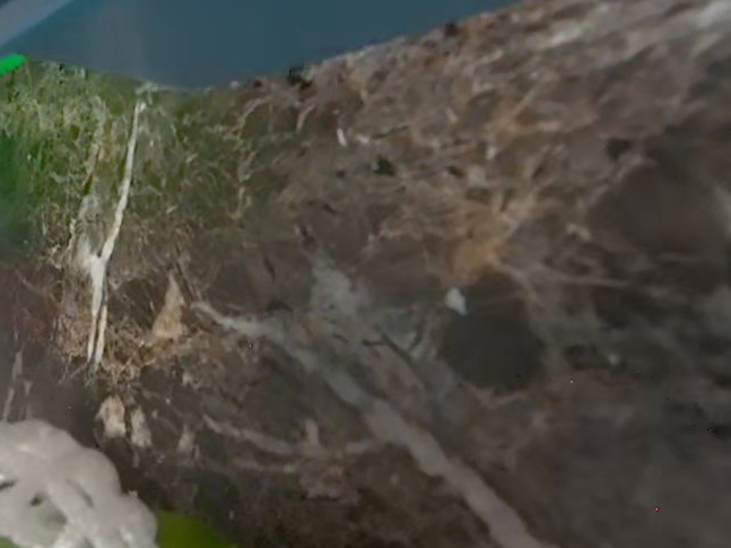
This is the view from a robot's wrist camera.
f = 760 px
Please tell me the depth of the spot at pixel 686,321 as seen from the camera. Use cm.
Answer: Approx. 11.2 cm
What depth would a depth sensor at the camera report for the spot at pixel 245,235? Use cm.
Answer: Approx. 16.9 cm
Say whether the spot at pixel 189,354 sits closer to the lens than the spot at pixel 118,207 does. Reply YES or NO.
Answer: YES
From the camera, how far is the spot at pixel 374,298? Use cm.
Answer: Approx. 14.4 cm
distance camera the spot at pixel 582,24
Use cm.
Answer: Approx. 12.7 cm
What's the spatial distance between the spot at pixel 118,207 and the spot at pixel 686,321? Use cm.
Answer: Approx. 14.5 cm
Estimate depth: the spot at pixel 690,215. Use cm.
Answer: Approx. 11.4 cm
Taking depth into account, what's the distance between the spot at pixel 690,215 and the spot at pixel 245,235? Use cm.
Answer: Approx. 8.5 cm
